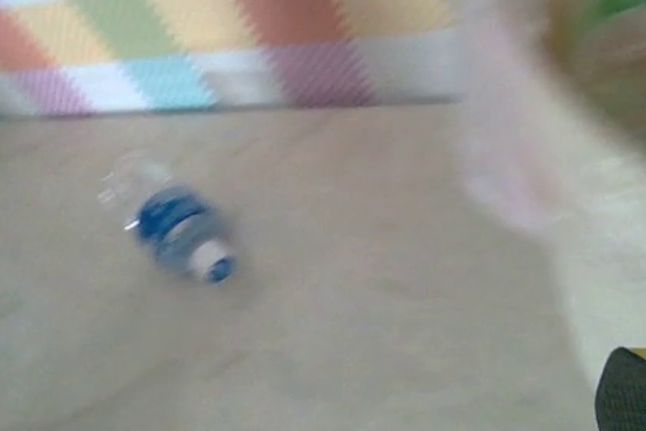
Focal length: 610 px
1. Is the bottle near (176, 232) at a distance of less than 30 cm from the tips of the gripper fingers? True or false?
False
